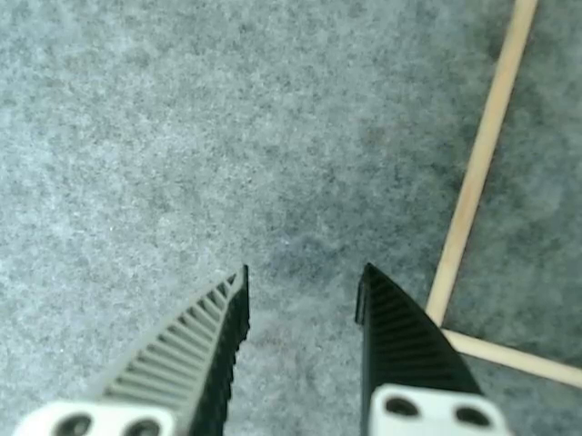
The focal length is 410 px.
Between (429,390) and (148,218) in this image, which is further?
(148,218)

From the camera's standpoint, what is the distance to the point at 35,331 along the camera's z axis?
0.451 feet

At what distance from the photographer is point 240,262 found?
0.410ft

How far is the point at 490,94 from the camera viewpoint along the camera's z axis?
109 millimetres

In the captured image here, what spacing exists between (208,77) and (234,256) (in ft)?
0.171

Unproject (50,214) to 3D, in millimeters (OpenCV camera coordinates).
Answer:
(-72, 0, 129)

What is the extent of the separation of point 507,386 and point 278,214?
3.35 inches

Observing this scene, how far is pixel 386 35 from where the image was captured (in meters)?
0.110

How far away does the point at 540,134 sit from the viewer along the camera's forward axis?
11.0 cm

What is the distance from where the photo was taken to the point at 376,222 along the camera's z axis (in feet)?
0.391

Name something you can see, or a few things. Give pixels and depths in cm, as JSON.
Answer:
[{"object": "chopstick", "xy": [482, 154], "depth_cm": 11.1}]

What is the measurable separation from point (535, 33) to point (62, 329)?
163 millimetres

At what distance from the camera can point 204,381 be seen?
3.05 inches

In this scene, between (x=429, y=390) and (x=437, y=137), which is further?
(x=437, y=137)

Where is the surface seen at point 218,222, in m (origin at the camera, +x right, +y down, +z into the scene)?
(-0.019, 0.002, 0.123)

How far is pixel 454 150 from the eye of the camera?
0.373 feet

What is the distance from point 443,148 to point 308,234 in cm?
4.4
